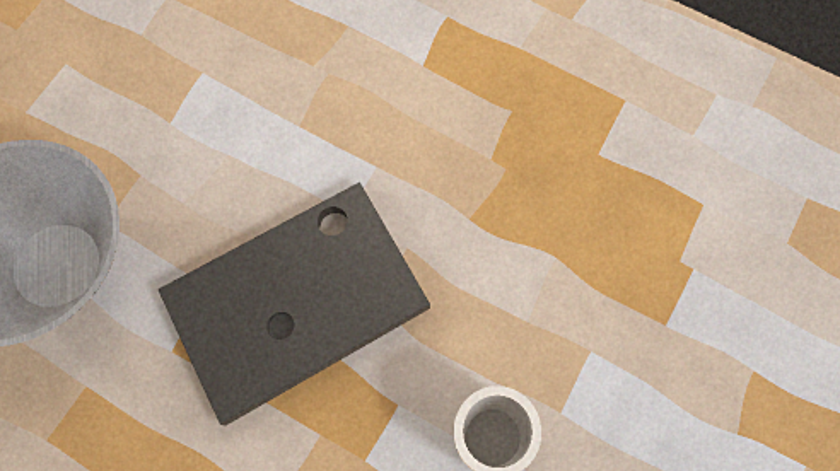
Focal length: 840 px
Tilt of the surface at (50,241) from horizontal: 0 deg
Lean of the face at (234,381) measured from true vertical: 90 deg
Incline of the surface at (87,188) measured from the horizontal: 63 deg
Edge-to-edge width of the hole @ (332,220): 2 cm
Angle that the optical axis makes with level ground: 73 deg
